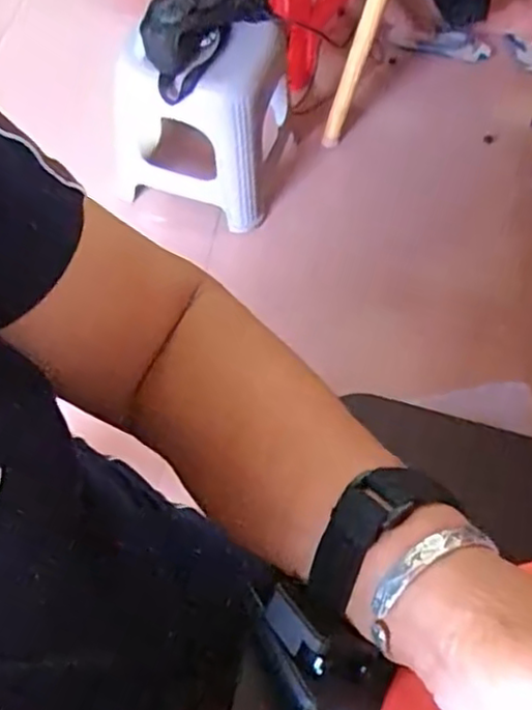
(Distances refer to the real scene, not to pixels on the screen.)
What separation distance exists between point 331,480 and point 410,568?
2.34 inches

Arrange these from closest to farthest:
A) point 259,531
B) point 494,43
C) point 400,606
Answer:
point 400,606 < point 259,531 < point 494,43

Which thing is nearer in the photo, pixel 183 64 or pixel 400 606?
pixel 400 606

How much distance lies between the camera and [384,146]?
1735 millimetres

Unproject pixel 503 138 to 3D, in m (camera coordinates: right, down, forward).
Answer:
(0.541, -0.493, 1.563)

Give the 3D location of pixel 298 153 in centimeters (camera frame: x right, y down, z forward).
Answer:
(7.0, -43.2, 147.7)

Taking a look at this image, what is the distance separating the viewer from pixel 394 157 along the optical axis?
1735 millimetres

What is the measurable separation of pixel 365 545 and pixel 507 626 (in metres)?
0.057

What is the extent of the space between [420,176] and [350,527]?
5.266 ft

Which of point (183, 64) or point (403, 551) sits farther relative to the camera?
point (183, 64)

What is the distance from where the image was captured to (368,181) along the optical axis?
5.954ft

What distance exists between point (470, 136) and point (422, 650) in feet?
5.102

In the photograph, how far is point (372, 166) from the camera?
178.3 cm

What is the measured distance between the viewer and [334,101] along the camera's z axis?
141.7cm

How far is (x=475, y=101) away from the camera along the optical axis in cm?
159.3

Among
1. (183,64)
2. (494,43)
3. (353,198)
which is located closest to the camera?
(183,64)

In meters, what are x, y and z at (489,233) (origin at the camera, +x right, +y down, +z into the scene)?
(0.552, -0.300, 1.705)

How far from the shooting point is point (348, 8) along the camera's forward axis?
160.2 centimetres

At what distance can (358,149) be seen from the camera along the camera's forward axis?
1784 millimetres

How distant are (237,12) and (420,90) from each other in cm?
58.0

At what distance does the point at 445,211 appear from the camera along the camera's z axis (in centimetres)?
174.9

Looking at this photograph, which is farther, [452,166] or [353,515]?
[452,166]

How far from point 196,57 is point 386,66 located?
2.095 ft
